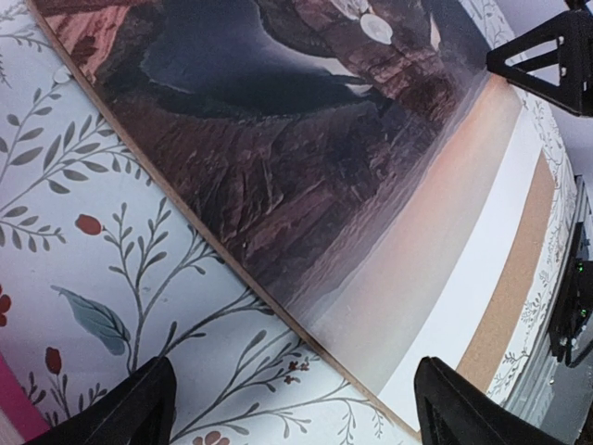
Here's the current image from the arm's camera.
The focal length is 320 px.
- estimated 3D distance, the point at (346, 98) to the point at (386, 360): 4.9 inches
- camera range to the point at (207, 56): 4.4 inches
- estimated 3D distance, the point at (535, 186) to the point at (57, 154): 13.8 inches
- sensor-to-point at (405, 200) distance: 5.9 inches
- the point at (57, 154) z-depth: 3.4 inches
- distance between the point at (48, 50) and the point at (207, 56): 2.6 inches
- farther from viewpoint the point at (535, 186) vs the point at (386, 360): the point at (535, 186)
